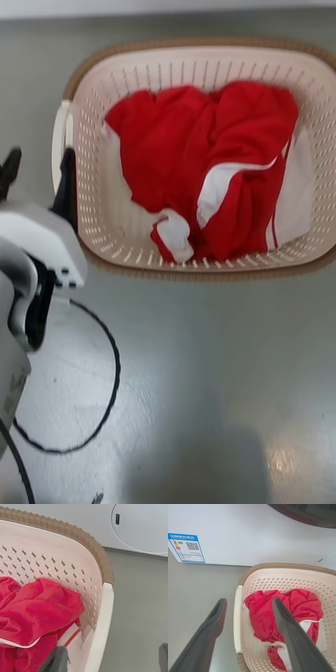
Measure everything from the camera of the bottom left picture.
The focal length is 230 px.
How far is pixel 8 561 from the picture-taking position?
299mm

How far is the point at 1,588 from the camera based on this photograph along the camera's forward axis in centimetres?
31.1

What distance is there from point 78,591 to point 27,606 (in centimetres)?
6.4

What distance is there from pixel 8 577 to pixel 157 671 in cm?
24.7

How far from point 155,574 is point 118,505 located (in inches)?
5.99

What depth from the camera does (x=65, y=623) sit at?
0.26 meters

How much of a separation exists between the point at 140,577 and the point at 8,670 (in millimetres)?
248

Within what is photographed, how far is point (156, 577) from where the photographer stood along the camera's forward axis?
383 mm

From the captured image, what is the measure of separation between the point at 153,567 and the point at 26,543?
0.22 m

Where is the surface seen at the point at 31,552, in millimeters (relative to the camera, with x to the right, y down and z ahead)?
(-59, -40, 275)

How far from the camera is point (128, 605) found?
36.6 cm

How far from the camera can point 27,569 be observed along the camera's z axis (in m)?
0.30

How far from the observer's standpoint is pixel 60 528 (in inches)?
9.45

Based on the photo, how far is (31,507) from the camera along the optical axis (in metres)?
0.32

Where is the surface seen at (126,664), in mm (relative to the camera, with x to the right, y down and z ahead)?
(63, 113, 324)

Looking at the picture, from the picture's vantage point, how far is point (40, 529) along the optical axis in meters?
0.25

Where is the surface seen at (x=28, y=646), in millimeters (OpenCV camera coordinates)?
(-58, 61, 241)

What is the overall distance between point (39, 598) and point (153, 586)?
201 millimetres
